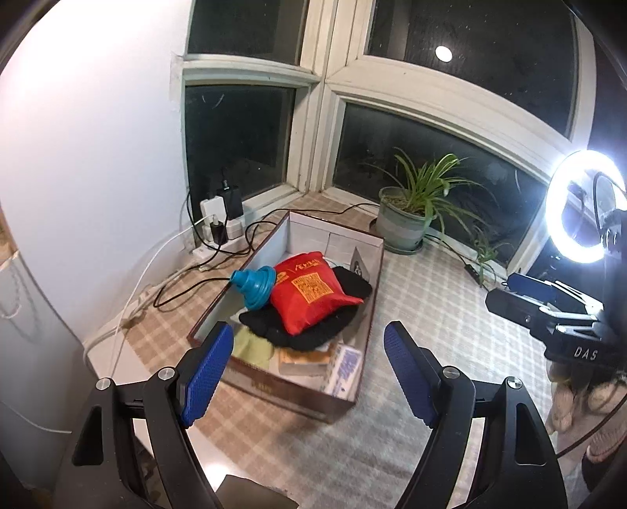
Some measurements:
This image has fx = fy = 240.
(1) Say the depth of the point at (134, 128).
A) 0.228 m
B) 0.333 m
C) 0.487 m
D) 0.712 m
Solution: A) 0.228 m
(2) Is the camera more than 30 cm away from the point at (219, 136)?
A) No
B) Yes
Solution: B) Yes
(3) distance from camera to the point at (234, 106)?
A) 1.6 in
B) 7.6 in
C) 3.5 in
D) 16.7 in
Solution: D) 16.7 in
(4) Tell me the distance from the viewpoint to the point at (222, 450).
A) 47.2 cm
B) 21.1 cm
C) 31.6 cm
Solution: B) 21.1 cm
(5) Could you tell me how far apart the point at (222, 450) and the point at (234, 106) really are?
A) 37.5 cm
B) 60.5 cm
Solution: B) 60.5 cm
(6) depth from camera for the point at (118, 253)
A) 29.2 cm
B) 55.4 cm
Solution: A) 29.2 cm
